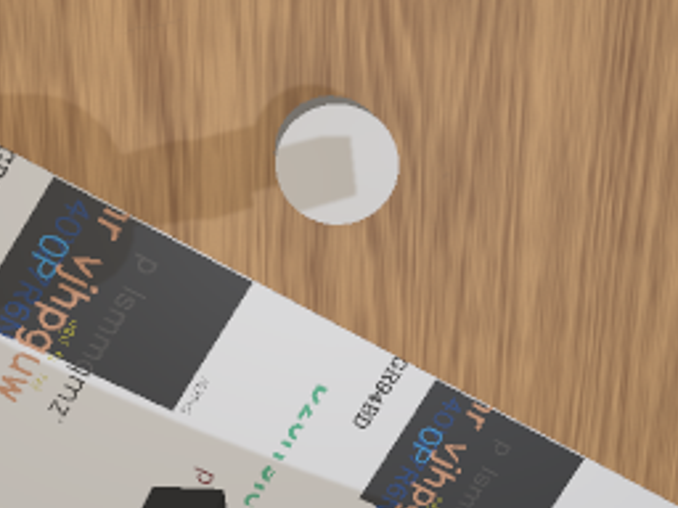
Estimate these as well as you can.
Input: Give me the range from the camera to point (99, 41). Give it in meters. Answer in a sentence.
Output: Relative to the camera, point (99, 41) sits at a depth of 0.280 m.
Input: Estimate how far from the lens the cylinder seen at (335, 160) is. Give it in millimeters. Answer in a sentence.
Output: The cylinder seen at (335, 160) has a depth from the camera of 266 mm.
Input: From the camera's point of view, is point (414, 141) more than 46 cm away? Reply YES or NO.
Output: NO
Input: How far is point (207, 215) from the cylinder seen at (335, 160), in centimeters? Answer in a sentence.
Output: The distance separating point (207, 215) and the cylinder seen at (335, 160) is roughly 5.0 cm.
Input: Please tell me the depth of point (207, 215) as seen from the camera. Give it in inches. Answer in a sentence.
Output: Point (207, 215) lies at roughly 11.6 in from the camera.
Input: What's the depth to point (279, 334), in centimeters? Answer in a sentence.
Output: From the lens, point (279, 334) is about 30.6 cm away.
